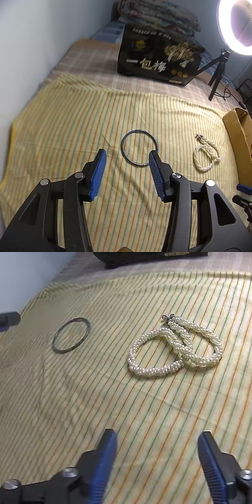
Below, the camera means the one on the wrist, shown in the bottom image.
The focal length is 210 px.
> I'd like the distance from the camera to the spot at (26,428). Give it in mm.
Approx. 255 mm.
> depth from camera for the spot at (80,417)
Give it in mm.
Approx. 225 mm.
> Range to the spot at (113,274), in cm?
Approx. 38.1 cm.
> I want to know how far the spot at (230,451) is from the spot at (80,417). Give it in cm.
Approx. 15.8 cm.
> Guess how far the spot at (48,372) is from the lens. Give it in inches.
Approx. 11.4 in.
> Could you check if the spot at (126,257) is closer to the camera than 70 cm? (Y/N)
Y.
